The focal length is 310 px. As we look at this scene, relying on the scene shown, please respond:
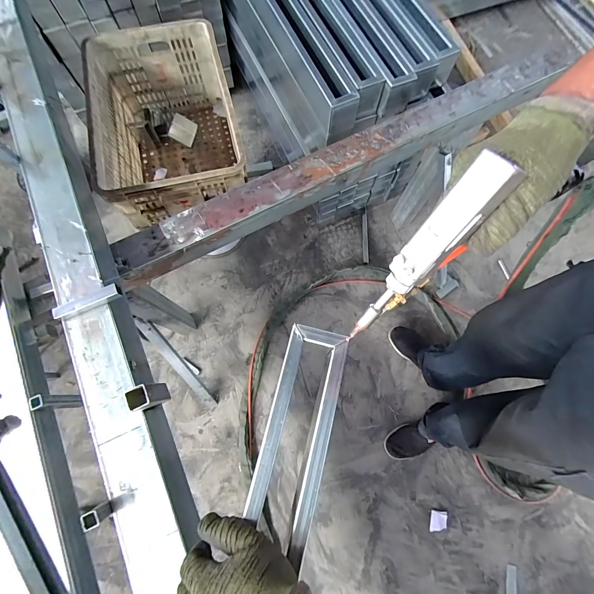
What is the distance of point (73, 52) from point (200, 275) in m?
0.91

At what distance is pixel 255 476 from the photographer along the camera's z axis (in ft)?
1.20

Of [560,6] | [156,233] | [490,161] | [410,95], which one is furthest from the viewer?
[560,6]

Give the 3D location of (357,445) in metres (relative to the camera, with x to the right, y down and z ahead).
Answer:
(0.221, 0.543, 1.126)

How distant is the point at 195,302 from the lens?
127.6 centimetres

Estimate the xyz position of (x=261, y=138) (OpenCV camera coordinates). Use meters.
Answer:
(-0.176, -0.778, 1.519)

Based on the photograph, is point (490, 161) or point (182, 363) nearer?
point (490, 161)

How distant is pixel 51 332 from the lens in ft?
1.96

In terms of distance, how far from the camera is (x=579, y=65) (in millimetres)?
278

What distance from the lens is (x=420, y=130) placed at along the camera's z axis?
29.70 inches

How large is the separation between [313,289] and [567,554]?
1.26 meters

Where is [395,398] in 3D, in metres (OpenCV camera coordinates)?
(0.381, 0.392, 1.198)

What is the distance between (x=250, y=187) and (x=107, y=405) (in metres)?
0.51

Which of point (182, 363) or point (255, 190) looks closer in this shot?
point (255, 190)

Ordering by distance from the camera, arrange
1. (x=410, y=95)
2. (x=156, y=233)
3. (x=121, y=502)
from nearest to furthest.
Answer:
(x=121, y=502), (x=156, y=233), (x=410, y=95)

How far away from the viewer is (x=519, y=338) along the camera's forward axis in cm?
69.0

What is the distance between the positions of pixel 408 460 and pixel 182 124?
141.8 centimetres

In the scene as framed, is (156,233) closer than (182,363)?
Yes

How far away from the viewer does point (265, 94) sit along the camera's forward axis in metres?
1.51

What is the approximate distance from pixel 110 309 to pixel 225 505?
878 millimetres

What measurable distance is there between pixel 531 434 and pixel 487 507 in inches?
29.53

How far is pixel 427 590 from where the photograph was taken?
100.8 centimetres

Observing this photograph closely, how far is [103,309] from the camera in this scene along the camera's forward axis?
514 mm
